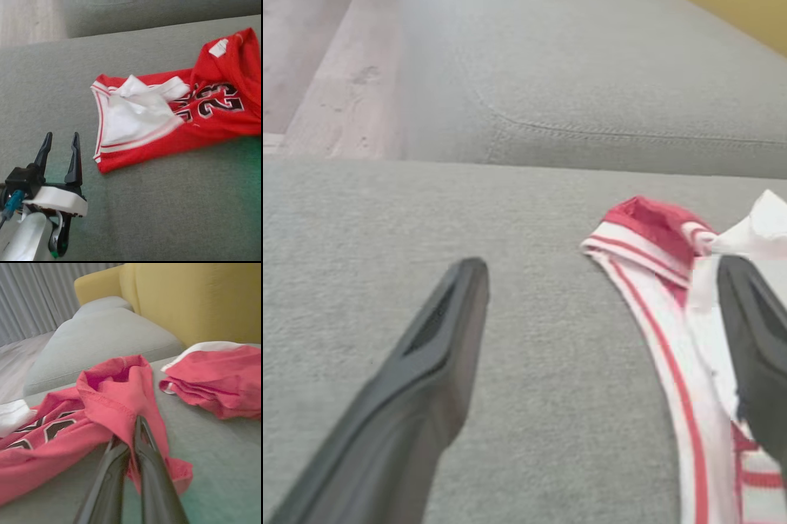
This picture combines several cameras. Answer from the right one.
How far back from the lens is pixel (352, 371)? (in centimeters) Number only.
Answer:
20.0
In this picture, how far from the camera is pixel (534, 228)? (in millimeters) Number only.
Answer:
292
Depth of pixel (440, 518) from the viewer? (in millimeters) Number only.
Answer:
163
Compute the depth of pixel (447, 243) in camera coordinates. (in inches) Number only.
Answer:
10.6
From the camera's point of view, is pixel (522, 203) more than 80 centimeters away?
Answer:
Nope
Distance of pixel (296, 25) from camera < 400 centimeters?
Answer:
Yep
